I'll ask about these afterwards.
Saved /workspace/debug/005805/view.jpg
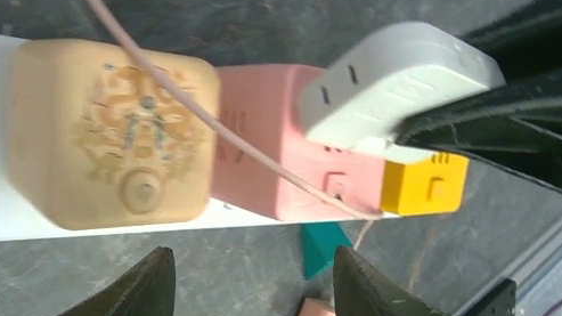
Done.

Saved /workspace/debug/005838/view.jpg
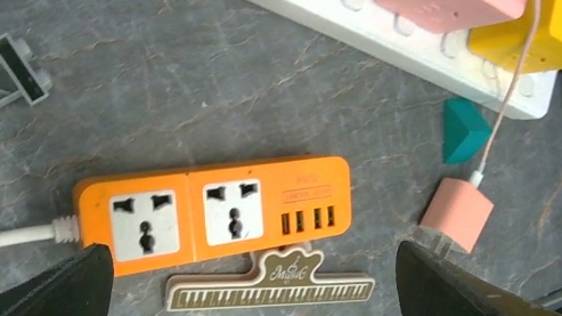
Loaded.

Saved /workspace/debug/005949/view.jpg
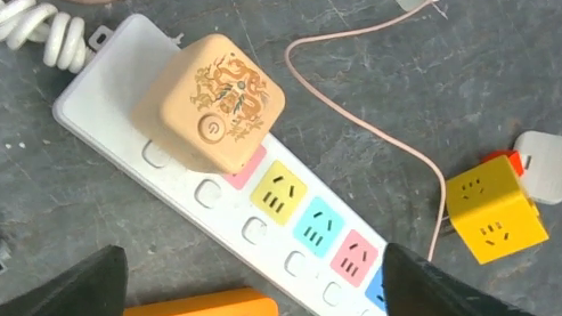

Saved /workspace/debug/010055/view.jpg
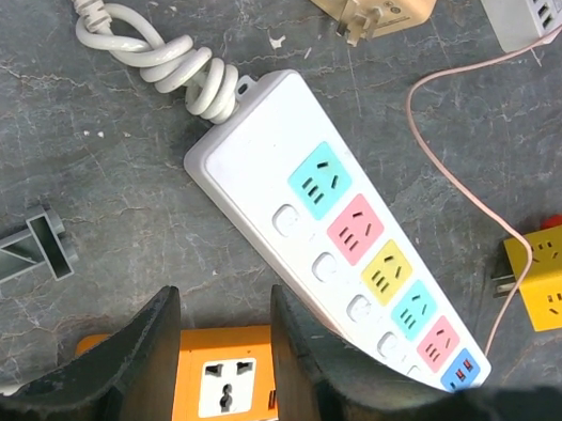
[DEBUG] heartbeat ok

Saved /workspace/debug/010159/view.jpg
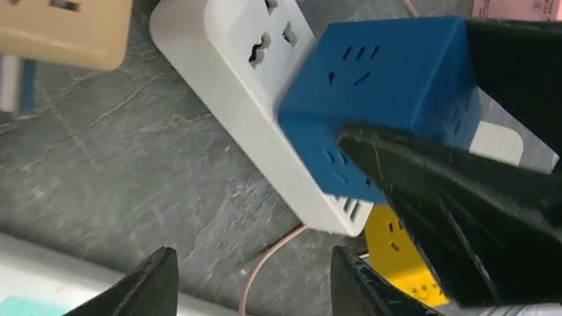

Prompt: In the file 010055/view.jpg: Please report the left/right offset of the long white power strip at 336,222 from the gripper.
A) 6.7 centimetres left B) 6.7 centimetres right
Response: B

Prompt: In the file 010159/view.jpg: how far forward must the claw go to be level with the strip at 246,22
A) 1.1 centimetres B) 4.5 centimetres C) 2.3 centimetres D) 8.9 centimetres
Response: D

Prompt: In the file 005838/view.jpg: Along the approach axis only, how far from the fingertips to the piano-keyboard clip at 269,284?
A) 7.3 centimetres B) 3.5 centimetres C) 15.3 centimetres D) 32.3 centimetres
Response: A

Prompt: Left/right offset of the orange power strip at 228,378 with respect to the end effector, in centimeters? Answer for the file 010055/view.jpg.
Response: 0.2 centimetres right

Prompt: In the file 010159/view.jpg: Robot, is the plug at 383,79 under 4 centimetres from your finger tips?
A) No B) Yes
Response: A

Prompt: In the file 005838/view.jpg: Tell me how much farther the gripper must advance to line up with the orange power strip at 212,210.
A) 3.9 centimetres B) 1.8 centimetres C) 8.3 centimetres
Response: C

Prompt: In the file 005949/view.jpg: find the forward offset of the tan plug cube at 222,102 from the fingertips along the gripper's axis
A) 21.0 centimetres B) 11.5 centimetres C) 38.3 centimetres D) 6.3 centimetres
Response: B

